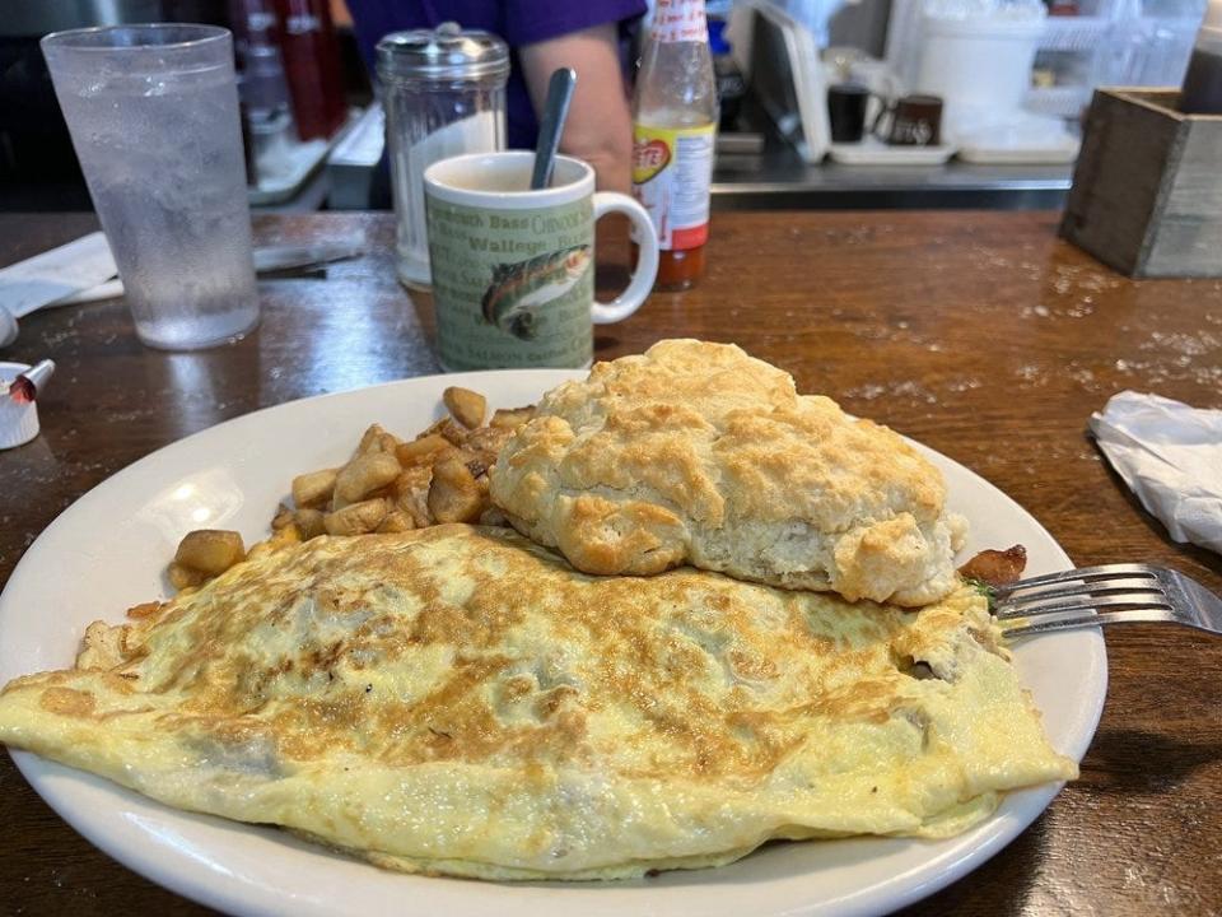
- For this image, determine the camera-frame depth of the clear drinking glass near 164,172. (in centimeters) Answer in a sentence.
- From where the picture was taken, the clear drinking glass near 164,172 is about 56.8 cm away.
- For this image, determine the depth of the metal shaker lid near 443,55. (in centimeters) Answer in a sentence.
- From where the picture was taken, the metal shaker lid near 443,55 is about 64.1 cm away.
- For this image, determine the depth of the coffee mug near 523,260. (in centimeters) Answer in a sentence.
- From where the picture was taken, the coffee mug near 523,260 is about 52.9 cm away.
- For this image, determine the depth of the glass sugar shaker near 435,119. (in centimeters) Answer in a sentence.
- From where the picture was taken, the glass sugar shaker near 435,119 is about 66.6 cm away.
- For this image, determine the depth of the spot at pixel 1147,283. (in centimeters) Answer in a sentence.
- From where the picture was taken, the spot at pixel 1147,283 is about 71.0 cm away.
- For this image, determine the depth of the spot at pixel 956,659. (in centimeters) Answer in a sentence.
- From where the picture was taken, the spot at pixel 956,659 is about 36.9 cm away.
